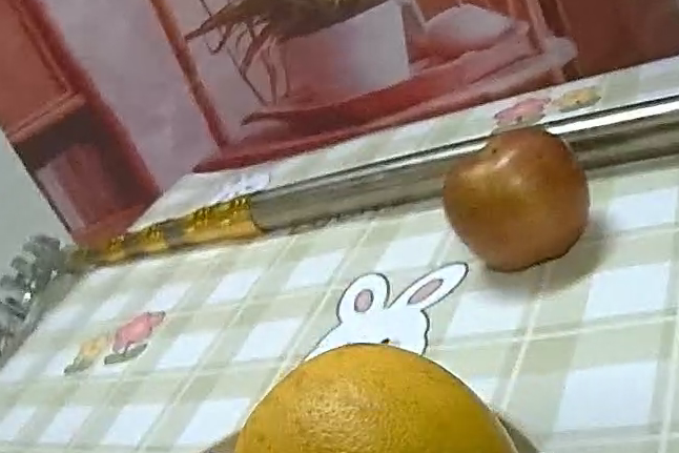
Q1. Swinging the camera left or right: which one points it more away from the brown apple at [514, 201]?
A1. left

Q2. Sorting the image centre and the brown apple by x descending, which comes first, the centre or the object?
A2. the object

